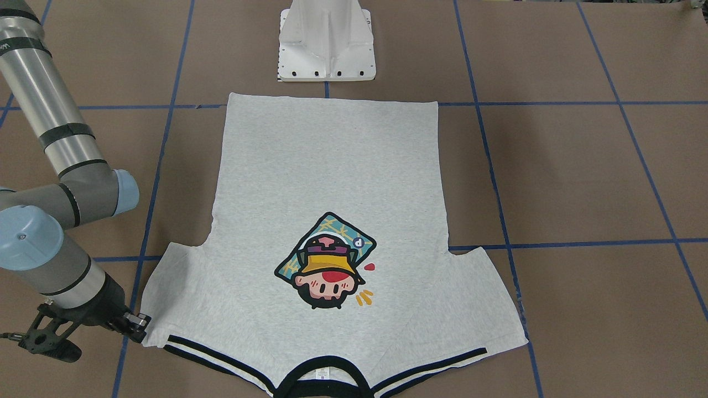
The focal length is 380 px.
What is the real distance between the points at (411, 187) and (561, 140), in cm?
42.5
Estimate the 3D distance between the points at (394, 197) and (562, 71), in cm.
64.4
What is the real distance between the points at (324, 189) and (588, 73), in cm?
83.0
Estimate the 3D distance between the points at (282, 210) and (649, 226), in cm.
85.6
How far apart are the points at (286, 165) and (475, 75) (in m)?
0.587
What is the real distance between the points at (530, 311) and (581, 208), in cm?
29.5
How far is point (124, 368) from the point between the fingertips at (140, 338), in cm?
7.5
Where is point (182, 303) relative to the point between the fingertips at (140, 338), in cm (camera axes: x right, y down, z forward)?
5.1, -5.0, 5.7
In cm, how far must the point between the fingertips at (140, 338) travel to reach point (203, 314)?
11.3
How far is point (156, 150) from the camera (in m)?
0.922
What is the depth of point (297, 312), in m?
0.777
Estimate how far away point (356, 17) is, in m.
0.988
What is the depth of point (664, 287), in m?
0.837
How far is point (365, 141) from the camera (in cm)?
95.7
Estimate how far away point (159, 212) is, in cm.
85.3
